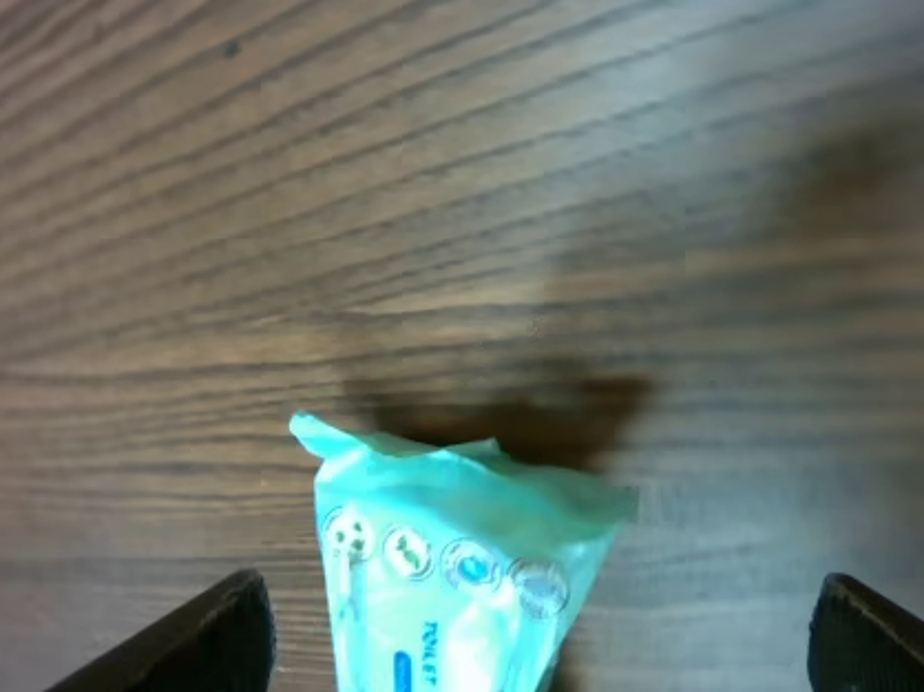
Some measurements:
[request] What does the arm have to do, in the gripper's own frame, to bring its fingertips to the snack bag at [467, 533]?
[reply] left 0.6in, down 0.9in, forward 1.8in
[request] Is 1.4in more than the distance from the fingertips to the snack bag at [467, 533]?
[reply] no
